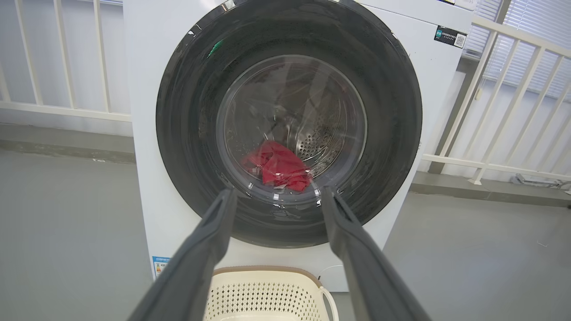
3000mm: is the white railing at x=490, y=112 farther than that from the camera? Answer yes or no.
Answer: No
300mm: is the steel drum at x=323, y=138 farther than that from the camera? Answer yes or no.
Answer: Yes
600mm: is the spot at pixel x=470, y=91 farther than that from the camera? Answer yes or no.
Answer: Yes
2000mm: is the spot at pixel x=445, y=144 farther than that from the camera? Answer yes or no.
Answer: No
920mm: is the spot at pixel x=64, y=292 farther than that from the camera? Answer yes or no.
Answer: No
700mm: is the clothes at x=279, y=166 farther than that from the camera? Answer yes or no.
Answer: No
